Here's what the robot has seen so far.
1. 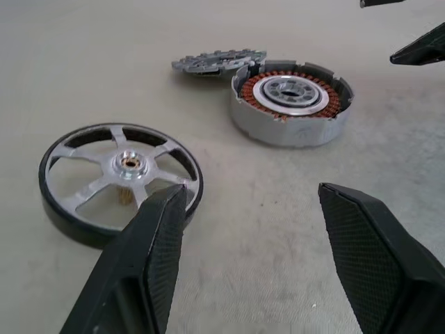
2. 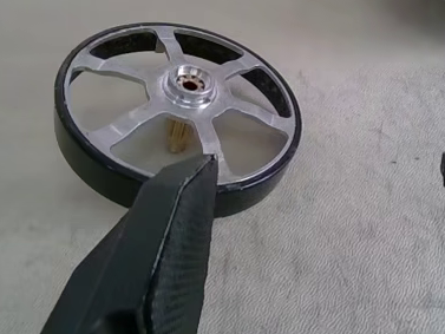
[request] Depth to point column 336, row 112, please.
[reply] approximately 18.4 centimetres
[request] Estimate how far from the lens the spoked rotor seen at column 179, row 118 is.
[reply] approximately 14.9 centimetres
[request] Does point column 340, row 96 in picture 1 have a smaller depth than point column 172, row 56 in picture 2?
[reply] no
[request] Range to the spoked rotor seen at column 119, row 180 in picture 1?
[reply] approximately 13.7 centimetres
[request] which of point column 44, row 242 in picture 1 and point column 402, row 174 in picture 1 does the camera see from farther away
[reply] point column 402, row 174 in picture 1
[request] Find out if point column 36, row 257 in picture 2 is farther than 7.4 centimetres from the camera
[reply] yes
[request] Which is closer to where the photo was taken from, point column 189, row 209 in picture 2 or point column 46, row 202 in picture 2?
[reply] point column 189, row 209 in picture 2
